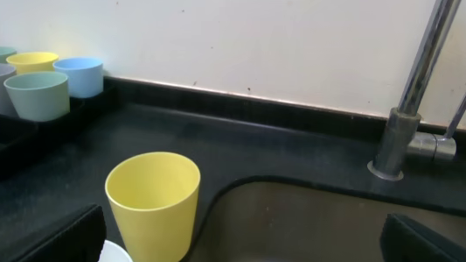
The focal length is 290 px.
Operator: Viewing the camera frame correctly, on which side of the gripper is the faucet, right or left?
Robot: right
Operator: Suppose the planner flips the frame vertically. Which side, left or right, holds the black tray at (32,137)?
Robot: left
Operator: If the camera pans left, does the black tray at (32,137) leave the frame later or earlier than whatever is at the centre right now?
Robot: later
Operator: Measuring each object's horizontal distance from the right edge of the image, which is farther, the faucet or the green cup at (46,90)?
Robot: the green cup
